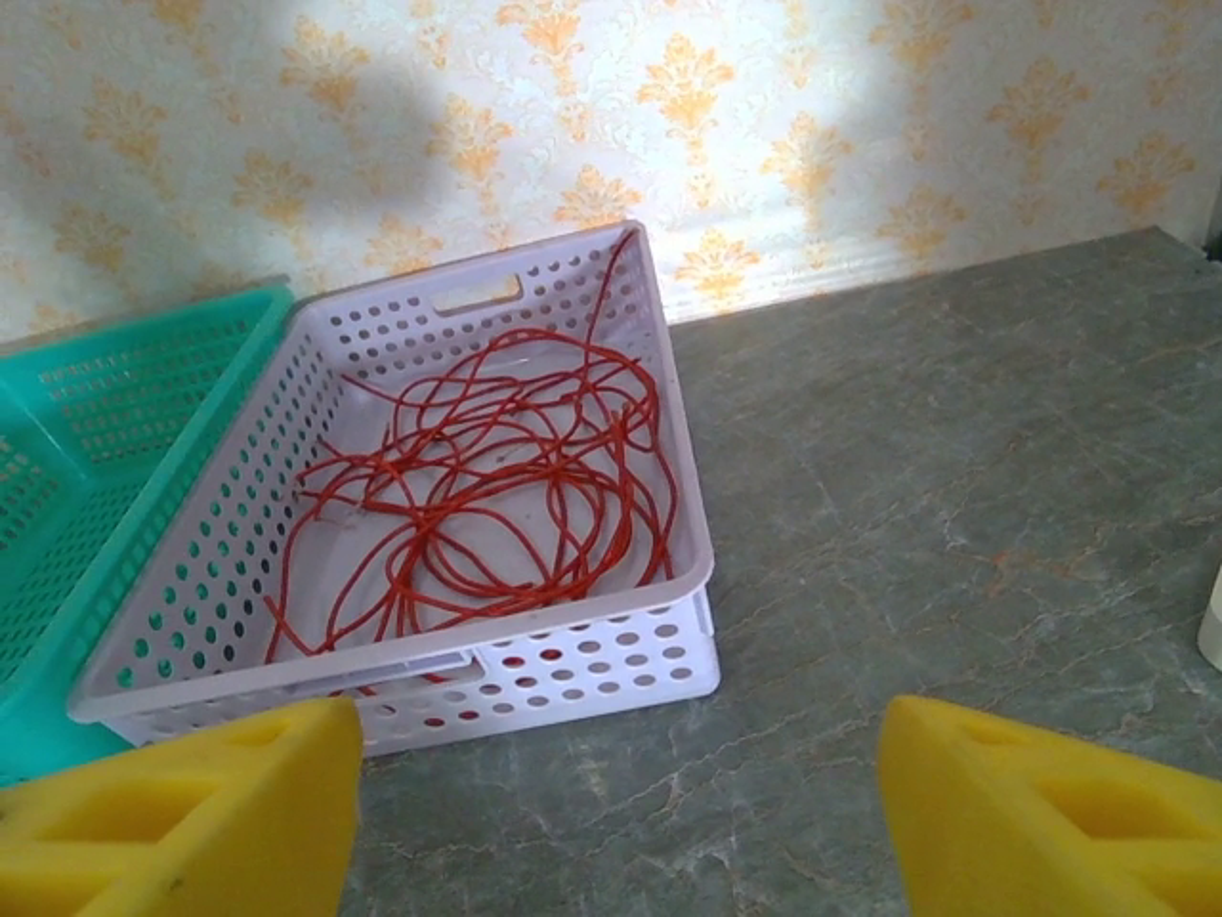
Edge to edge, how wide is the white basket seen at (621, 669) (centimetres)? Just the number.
24.8

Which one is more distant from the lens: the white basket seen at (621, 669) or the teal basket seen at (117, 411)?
teal basket

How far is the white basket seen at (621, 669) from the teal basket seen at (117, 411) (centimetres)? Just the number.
47.3

